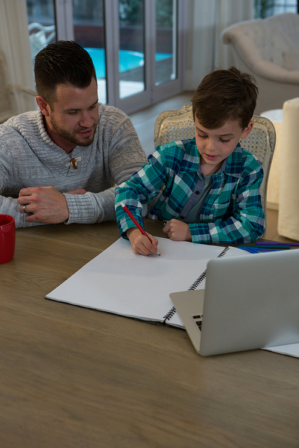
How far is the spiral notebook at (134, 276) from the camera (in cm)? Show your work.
Endpoints: (45, 297), (249, 254)
Actual size ≈ 40.2 cm
Apparent size = √((249 − 45)² + (297 − 254)²) = 208 px
Focal length ≈ 430 px
Depth = focal length × actual size / apparent size = 430 × 40.2 / 208 = 83.1 cm
